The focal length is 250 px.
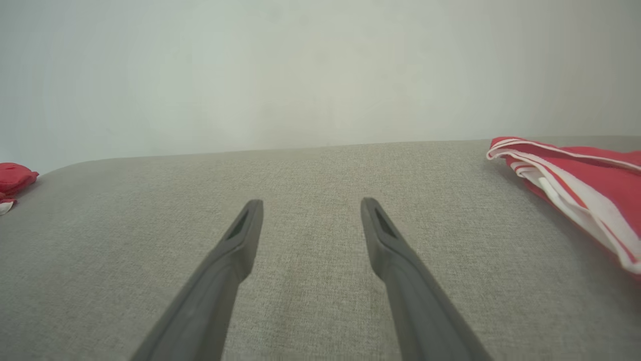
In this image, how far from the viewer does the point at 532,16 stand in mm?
333

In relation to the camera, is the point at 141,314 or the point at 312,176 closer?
the point at 141,314

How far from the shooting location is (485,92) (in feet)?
1.30

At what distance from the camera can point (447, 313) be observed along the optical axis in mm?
61

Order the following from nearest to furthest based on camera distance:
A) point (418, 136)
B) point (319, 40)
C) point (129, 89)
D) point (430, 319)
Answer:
point (430, 319), point (319, 40), point (418, 136), point (129, 89)

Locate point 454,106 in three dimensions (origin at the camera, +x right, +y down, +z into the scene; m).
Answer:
(0.231, -0.160, 0.418)

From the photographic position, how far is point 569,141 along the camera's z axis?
278 mm

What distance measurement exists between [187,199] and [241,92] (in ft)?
1.02

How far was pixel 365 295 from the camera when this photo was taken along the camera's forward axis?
0.452 ft

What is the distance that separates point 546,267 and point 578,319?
0.03m

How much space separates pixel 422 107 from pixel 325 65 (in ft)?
0.61

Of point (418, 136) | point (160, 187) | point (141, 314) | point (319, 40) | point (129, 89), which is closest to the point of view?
point (141, 314)

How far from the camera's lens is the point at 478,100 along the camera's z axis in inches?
16.00

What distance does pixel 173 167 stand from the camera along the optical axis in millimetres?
339

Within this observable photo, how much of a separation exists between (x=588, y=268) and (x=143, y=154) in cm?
78.6

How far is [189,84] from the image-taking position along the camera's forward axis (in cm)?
49.0

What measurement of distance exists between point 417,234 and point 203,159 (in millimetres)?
312

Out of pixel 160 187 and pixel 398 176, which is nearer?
pixel 398 176

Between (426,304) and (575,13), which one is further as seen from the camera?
(575,13)

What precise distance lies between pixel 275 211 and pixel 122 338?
127 millimetres

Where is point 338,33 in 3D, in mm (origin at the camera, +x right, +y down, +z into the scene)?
(29, -270, 395)

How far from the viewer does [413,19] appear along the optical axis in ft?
1.20

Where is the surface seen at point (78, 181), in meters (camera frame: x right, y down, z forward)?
(-0.352, -0.025, 0.343)
